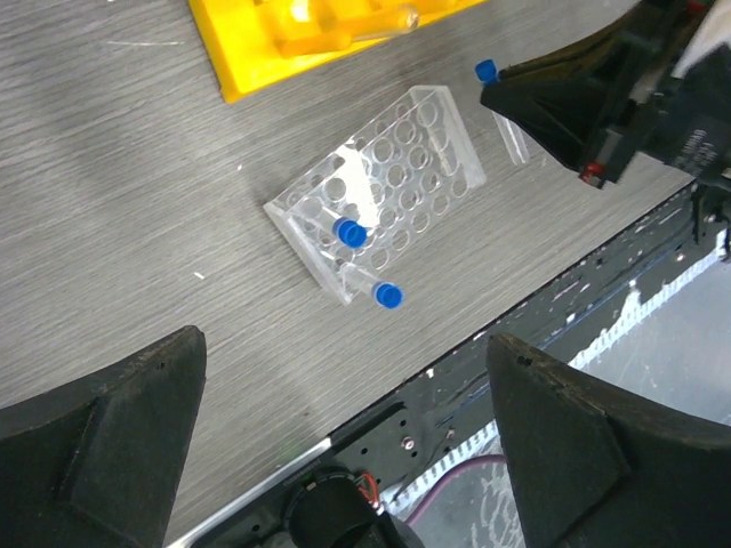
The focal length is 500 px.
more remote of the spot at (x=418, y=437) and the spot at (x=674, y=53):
The spot at (x=418, y=437)
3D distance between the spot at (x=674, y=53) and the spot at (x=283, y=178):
21.2 centimetres
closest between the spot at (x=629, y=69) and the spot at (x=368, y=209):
The spot at (x=629, y=69)
